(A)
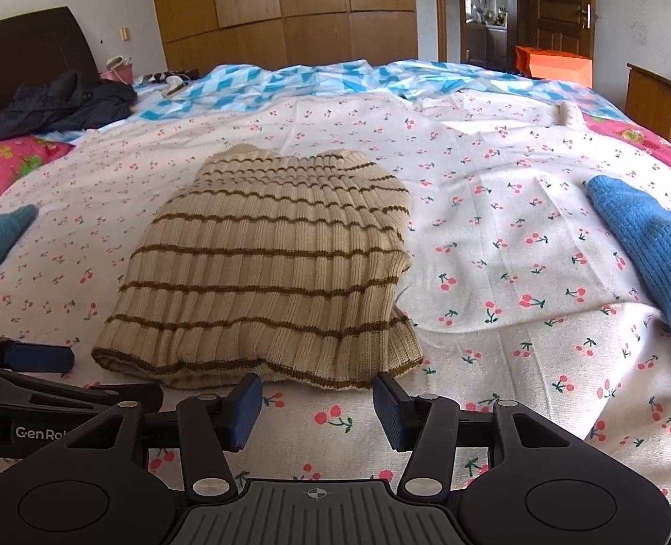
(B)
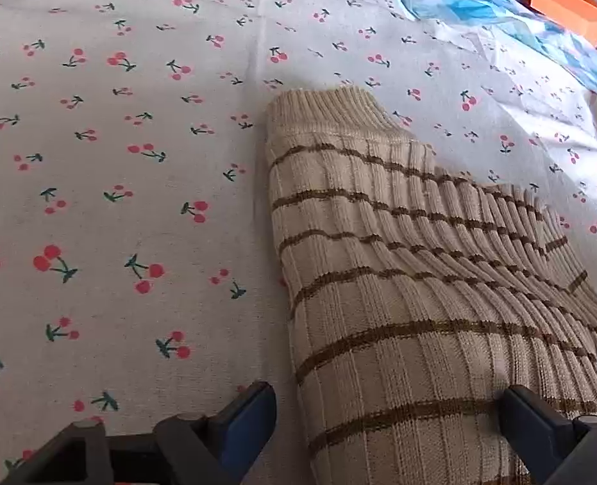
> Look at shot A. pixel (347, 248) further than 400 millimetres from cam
No
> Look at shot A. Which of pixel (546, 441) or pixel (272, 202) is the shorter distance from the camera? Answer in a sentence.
Looking at pixel (546, 441) and pixel (272, 202), the camera sits closer to pixel (546, 441).
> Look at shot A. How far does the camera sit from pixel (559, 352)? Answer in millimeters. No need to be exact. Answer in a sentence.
From the lens, pixel (559, 352) is about 173 millimetres away.
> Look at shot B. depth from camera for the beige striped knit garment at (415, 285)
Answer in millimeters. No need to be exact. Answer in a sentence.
Looking through the camera, the beige striped knit garment at (415, 285) is about 162 millimetres away.
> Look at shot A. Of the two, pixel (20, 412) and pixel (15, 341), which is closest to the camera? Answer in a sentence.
Between pixel (20, 412) and pixel (15, 341), the lens is nearest to pixel (20, 412).
